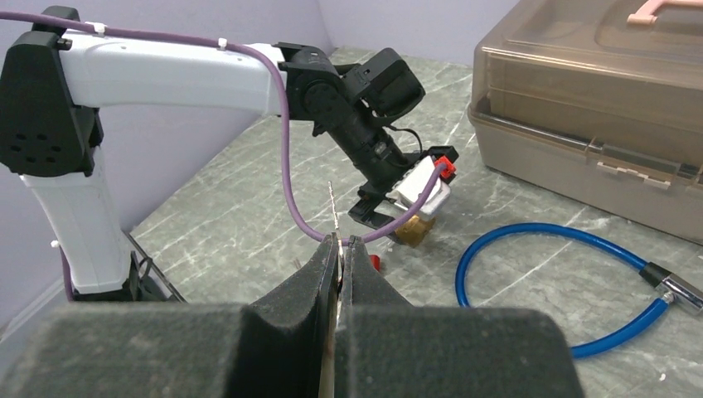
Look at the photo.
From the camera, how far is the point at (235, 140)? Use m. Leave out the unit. 0.856
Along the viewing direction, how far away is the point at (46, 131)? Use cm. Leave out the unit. 30.1
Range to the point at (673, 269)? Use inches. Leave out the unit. 16.1
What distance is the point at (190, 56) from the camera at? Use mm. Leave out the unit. 313
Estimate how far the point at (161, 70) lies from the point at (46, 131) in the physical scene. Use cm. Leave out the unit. 10.8
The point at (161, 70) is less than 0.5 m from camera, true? yes
